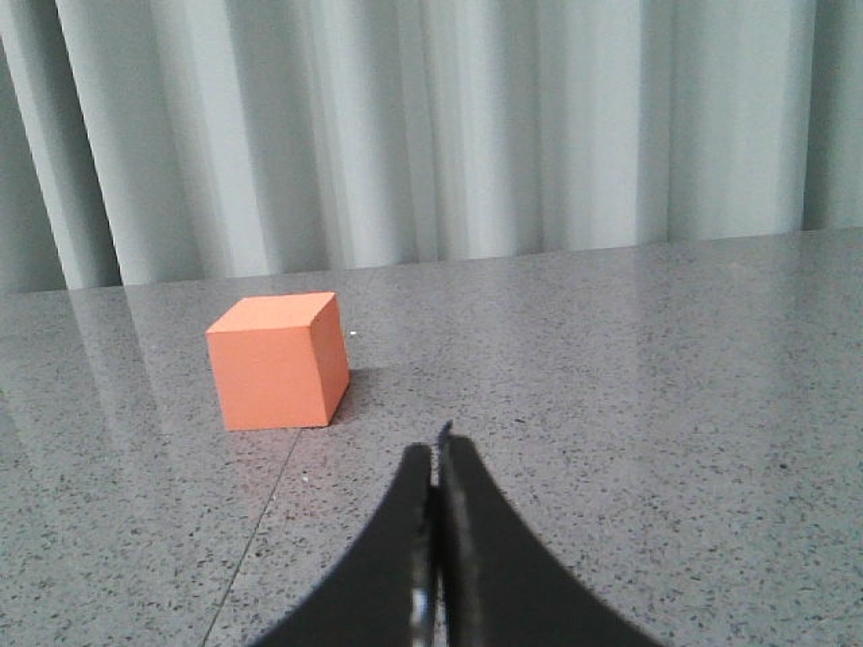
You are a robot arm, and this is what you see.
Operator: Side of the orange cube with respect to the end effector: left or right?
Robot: Left, as far as I can tell.
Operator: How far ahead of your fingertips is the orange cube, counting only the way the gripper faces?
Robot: Something like 241 mm.
